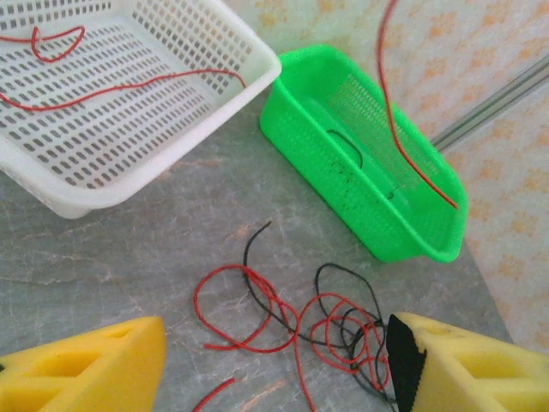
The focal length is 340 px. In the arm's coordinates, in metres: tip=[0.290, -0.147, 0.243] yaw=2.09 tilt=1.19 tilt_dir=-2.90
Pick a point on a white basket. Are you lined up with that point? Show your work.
White basket: at (129, 112)
Spot straight below the gripper: below the image
Error right in the image ≈ -0.058 m
Error up in the image ≈ 0.296 m
Image right, in the arm's axes = (cos(yaw), sin(yaw)) = (cos(2.09), sin(2.09)) = (-0.496, 0.868)
Image up, in the arm's axes = (-sin(yaw), cos(yaw)) = (-0.868, -0.496)
Move = error right × image right + error up × image up = -0.058 × (-0.496, 0.868) + 0.296 × (-0.868, -0.496) = (-0.228, -0.197) m
New position = tip + move = (0.290, -0.147) + (-0.228, -0.197) = (0.062, -0.344) m
Distance to move = √((-0.228)² + (-0.197)²) = 0.301 m
Lined up (within 0.02 m)? 0.301 ≥ 0.02, so no
